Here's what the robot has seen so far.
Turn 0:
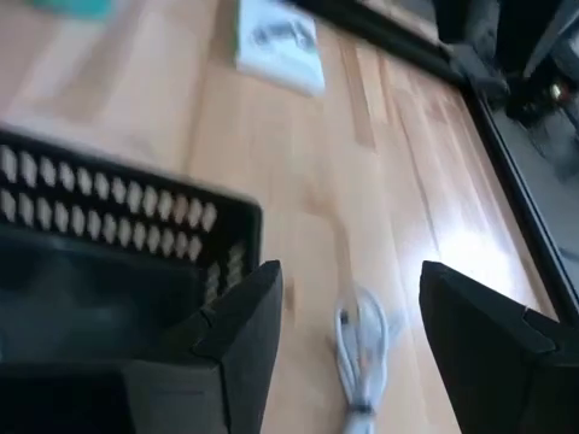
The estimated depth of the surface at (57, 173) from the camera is 17 centimeters.
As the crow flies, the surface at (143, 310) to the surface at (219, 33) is 27 centimeters.
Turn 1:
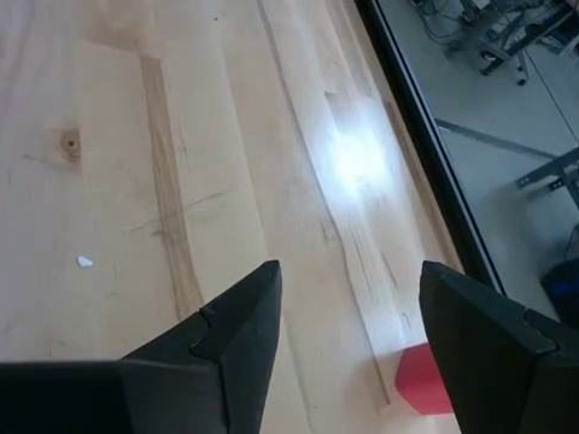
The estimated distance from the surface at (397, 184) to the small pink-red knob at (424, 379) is 16 centimeters.
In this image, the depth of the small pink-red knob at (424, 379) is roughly 21 centimeters.
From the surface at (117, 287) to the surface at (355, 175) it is 18 centimeters.
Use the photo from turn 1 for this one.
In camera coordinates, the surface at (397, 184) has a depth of 32 centimeters.
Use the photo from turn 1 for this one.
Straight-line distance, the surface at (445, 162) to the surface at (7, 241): 32 centimeters.
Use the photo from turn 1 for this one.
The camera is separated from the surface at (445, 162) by 34 centimeters.
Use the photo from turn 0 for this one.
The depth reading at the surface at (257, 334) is 8 centimeters.
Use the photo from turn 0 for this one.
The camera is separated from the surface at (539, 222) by 39 centimeters.
